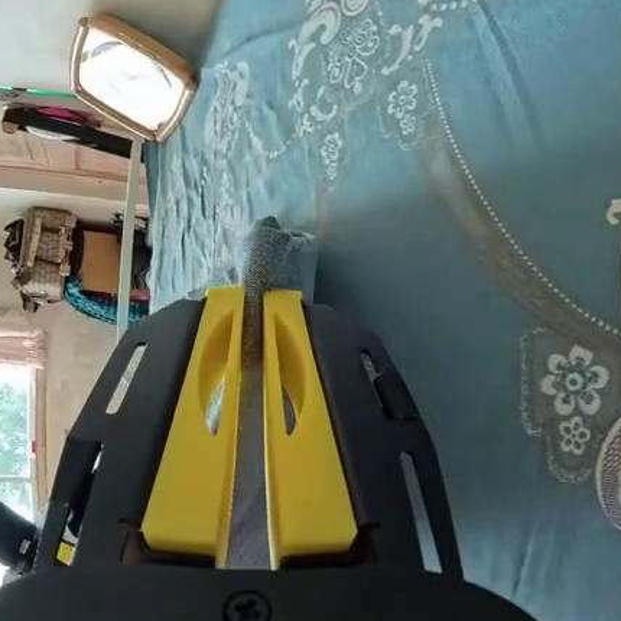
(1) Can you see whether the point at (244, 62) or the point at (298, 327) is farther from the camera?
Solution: point at (244, 62)
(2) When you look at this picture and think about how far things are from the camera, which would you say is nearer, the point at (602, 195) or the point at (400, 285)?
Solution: point at (602, 195)
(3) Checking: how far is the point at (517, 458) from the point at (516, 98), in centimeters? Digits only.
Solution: 23.7
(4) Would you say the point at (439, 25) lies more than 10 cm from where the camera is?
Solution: Yep.
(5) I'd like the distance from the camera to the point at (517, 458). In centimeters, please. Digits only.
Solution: 23.3
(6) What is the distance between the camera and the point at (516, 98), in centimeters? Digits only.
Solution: 24.6
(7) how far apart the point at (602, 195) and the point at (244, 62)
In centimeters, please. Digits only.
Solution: 68.5
